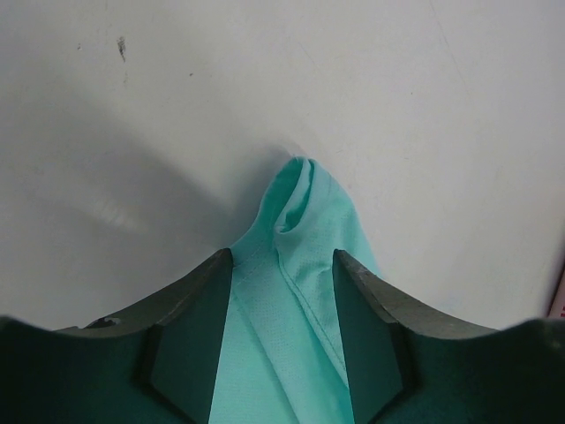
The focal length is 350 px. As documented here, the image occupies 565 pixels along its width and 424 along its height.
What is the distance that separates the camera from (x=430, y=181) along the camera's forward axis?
0.255 metres

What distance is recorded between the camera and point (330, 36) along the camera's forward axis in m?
0.177

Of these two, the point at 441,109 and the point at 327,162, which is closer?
the point at 327,162

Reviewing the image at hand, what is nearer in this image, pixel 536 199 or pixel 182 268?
pixel 182 268

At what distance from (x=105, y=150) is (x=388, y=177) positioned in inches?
6.52

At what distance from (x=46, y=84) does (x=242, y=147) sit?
2.90 inches

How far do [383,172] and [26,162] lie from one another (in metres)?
0.183

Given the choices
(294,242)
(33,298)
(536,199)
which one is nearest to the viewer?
(33,298)

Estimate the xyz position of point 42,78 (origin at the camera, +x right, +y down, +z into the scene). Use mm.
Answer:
(-76, -44, 107)

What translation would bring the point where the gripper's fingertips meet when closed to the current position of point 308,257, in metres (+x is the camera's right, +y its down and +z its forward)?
(0.013, 0.002, 0.018)

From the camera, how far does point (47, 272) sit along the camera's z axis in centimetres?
11.5

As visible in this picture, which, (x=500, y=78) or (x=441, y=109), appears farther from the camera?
(x=500, y=78)

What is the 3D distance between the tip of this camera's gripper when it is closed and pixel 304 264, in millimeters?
22

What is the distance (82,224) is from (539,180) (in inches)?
18.57

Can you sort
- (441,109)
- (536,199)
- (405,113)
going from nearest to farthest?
(405,113) < (441,109) < (536,199)

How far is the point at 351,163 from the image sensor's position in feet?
0.656

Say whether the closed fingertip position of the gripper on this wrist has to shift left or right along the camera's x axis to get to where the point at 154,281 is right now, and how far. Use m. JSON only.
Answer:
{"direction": "left", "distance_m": 0.050}

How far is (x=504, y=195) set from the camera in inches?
13.58

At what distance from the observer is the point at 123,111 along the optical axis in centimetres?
12.2

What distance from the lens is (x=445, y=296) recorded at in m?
0.295

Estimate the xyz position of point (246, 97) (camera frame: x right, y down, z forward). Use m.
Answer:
(-0.017, -0.053, 0.152)

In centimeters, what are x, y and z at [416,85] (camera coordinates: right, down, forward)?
(8.7, -8.8, 22.8)

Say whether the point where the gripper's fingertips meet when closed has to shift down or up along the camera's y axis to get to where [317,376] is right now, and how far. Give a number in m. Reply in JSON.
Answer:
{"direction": "down", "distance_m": 0.071}

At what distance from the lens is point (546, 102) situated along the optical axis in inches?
15.10

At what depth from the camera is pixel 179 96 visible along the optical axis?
13.4 cm

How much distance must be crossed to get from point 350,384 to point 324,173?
9.3 cm

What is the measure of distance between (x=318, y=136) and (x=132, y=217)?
0.100 meters
